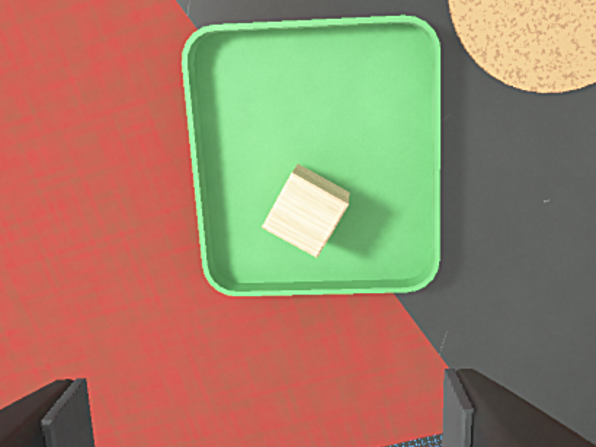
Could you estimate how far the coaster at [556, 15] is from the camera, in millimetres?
It's about 297 mm away.
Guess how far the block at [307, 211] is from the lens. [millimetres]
The depth is 301 mm.
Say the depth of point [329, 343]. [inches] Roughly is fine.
Point [329, 343] sits about 14 in away.
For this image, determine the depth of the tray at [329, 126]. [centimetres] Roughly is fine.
32 cm from the camera.
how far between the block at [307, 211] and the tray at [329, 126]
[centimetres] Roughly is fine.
roughly 5 cm
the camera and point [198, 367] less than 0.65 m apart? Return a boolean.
true
